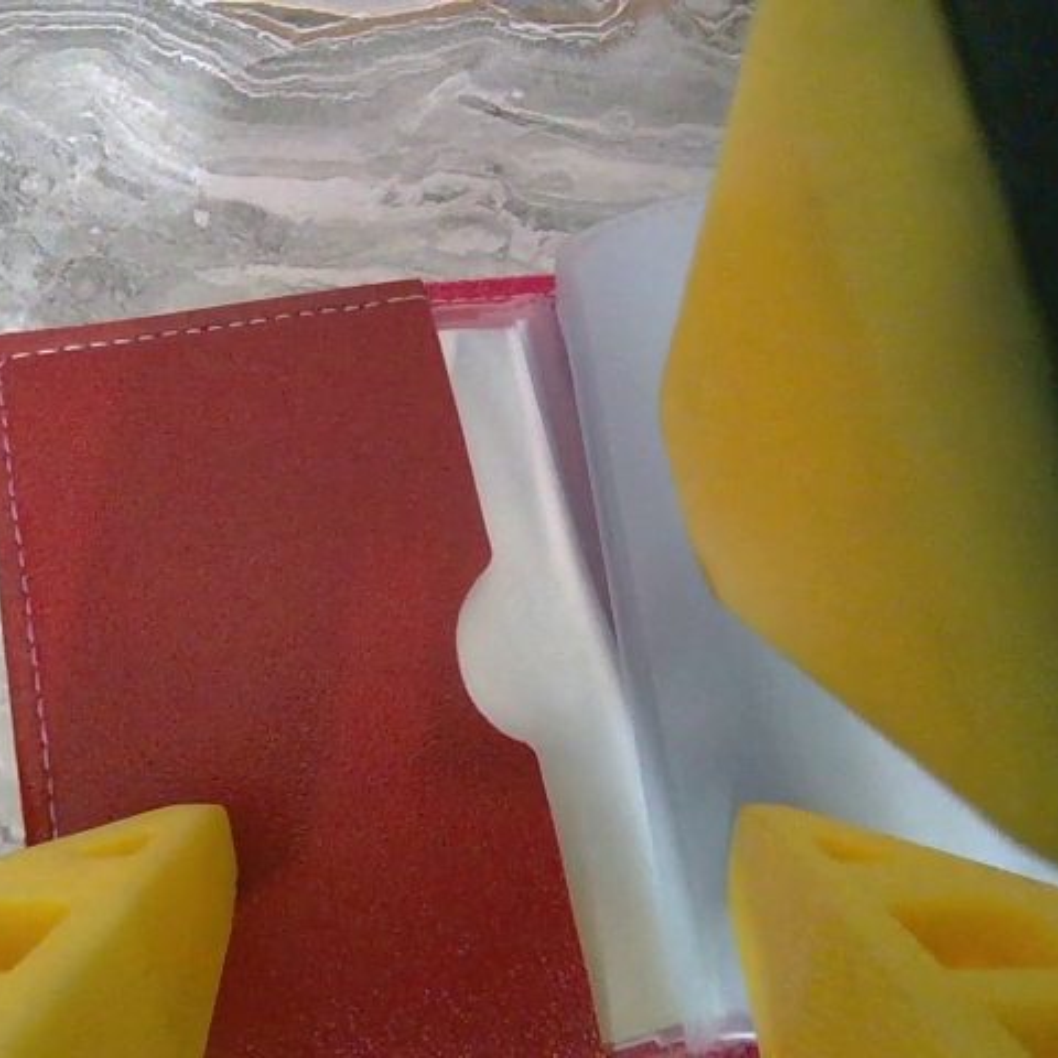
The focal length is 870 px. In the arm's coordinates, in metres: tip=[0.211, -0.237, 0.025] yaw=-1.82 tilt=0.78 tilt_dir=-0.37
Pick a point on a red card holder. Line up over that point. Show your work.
Red card holder: at (239, 640)
Going straight down, the gripper lands at: (475, 854)
Error right in the picture ≈ -0.028 m
Error up in the picture ≈ 0.023 m
Picture right, in the arm's axes = (cos(yaw), sin(yaw)) = (cos(-1.82), sin(-1.82)) = (-0.247, -0.969)
Picture up, in the arm's axes = (-sin(yaw), cos(yaw)) = (0.969, -0.247)
Move = error right × picture right + error up × picture up = -0.028 × (-0.247, -0.969) + 0.023 × (0.969, -0.247) = (0.029, 0.021) m
Goal = tip + move = (0.211, -0.237) + (0.029, 0.021) = (0.240, -0.216) m
Length of the move = √(0.029² + 0.021²) = 0.036 m
Lined up before the move (within 0.02 m)? 0.036 ≥ 0.02, so no
